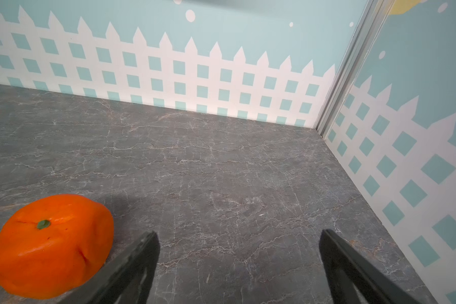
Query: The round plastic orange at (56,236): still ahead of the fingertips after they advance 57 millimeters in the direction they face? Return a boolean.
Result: false
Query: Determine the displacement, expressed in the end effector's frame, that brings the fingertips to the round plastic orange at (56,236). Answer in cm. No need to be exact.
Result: left by 14 centimeters, down by 3 centimeters and forward by 3 centimeters
